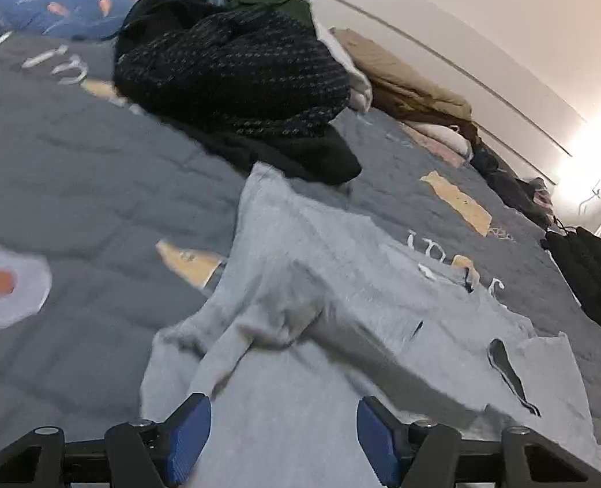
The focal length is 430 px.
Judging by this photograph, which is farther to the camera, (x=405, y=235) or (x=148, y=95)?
(x=405, y=235)

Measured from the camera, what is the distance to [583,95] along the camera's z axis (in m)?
1.632

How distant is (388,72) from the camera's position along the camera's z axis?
1.365 metres

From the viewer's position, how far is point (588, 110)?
1.657 m

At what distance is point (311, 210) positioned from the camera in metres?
0.473

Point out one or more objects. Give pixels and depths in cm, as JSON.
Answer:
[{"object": "light grey garment", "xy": [330, 334], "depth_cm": 29.9}, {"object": "blue patterned pillow", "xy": [30, 0], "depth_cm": 62.6}]

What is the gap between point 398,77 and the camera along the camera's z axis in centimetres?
137.8

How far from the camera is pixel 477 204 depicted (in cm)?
100.3

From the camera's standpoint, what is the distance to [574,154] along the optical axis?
5.750ft

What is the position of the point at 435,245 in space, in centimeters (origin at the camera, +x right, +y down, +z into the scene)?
(18.6, -0.1, 57.6)

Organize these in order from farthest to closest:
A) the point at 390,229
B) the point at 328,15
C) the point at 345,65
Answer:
the point at 328,15 > the point at 345,65 > the point at 390,229

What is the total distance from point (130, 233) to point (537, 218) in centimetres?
135.3

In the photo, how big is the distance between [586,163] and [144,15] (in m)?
2.026

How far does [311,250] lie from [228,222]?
0.254 ft

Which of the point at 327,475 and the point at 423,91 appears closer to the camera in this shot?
the point at 327,475

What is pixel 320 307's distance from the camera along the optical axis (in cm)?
30.5

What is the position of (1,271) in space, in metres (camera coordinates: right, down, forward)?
(-0.180, 0.011, 0.215)

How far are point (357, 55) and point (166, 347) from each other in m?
1.340
